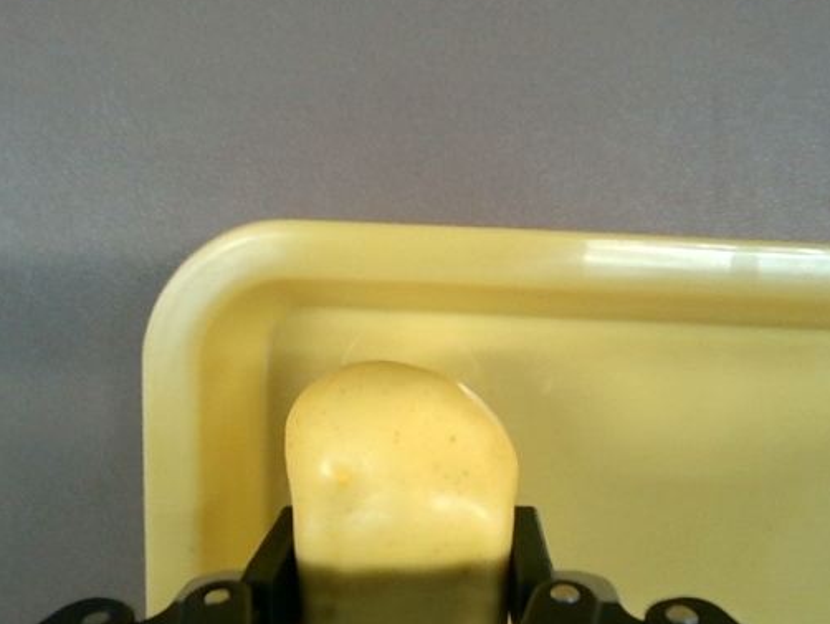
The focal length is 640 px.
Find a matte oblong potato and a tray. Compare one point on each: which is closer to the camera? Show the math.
Matte oblong potato: at (402, 464), depth ≈ 12.0 cm
Tray: at (736, 417), depth ≈ 19.1 cm
Depths: 12.0 < 19.1
Closer: matte oblong potato
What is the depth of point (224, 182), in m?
0.19
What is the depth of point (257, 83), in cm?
18.6
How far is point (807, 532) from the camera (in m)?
0.19
